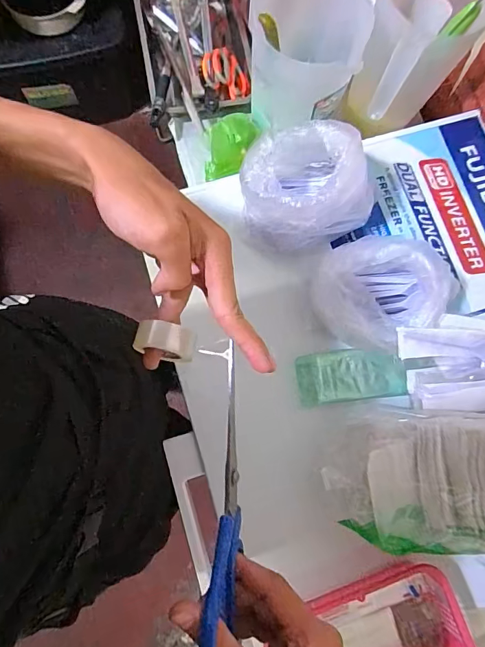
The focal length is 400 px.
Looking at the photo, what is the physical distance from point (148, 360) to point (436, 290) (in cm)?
39.9

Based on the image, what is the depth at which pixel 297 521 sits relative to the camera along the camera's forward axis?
20.76 inches

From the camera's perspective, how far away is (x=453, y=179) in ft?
2.048

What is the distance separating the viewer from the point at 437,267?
0.526 meters

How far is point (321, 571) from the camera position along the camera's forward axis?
511mm

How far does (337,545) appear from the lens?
0.519 m

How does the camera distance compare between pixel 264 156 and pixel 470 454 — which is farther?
pixel 264 156

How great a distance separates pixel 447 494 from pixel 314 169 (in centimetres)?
44.5

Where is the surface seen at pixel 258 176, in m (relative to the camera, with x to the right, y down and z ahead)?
(0.020, -0.182, 0.497)

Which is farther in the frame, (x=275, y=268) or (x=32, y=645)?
(x=32, y=645)

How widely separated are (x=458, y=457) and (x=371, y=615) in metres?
0.236

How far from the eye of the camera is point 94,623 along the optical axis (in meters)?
1.278

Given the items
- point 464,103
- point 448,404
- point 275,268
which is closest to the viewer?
point 448,404

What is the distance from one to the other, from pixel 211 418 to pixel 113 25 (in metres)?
1.254

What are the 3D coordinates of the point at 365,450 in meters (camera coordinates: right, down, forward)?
(0.139, 0.144, 0.452)

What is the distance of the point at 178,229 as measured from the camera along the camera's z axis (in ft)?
0.764

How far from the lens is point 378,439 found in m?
0.450

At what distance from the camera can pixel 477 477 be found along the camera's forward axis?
16.47 inches

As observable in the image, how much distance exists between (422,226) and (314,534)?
468mm

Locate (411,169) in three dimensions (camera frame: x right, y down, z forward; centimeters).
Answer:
(26.4, -24.0, 62.7)

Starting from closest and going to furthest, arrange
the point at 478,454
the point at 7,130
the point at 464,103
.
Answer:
1. the point at 7,130
2. the point at 478,454
3. the point at 464,103

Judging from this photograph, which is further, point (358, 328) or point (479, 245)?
point (479, 245)

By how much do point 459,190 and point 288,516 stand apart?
1.797 ft
